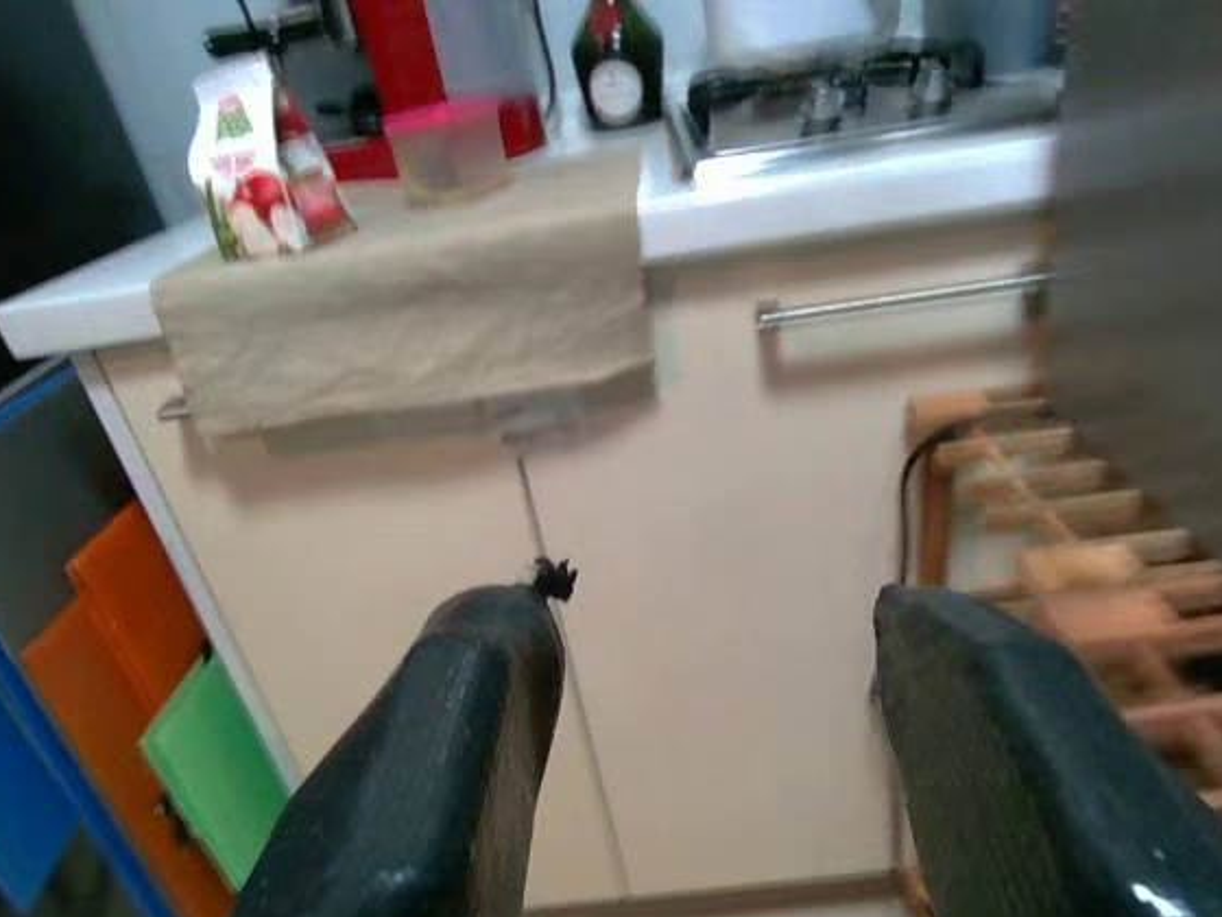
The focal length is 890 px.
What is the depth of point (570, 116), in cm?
96.7
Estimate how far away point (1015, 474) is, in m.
0.554
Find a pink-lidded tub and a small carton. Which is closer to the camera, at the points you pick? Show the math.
Pink-lidded tub: pixel (446, 149), depth ≈ 67.6 cm
Small carton: pixel (247, 164), depth ≈ 58.8 cm
Compare the depths: 58.8 < 67.6
Answer: small carton
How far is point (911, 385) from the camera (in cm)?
65.3
